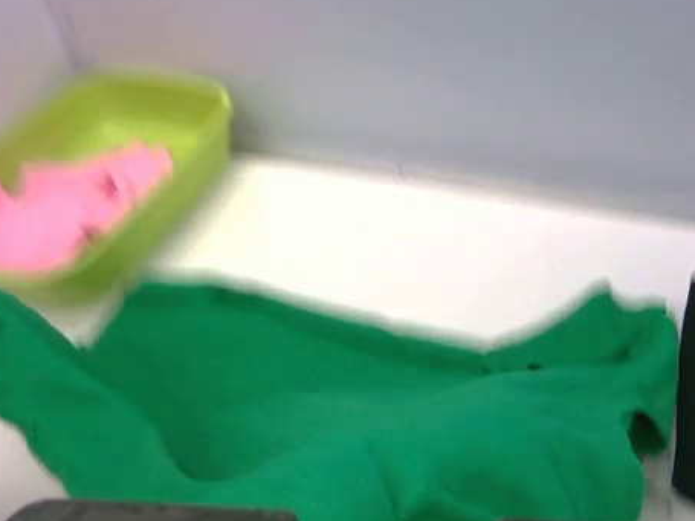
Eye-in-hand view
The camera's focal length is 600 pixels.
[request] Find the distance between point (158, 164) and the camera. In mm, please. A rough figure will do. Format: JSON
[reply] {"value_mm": 632}
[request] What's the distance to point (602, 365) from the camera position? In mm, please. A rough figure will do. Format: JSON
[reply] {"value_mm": 413}
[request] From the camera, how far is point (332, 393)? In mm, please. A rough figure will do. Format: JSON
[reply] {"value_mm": 458}
